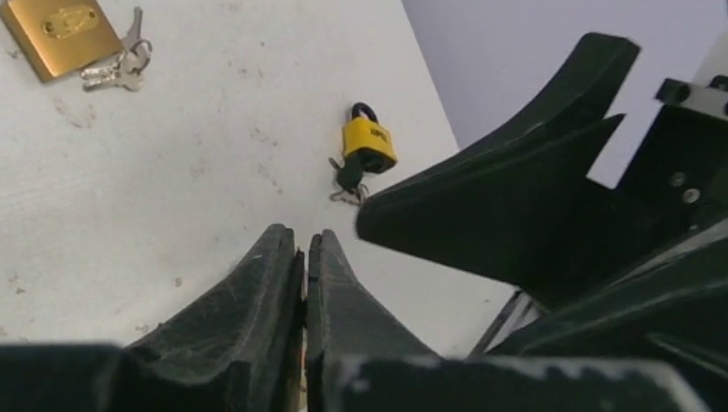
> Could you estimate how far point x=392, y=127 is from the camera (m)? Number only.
0.640
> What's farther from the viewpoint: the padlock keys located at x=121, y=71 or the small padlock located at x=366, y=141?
small padlock
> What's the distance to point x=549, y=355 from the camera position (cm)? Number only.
13.4
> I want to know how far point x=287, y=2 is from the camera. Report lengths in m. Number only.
0.540
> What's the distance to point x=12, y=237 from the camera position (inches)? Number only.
11.2
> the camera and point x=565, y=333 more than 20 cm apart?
no
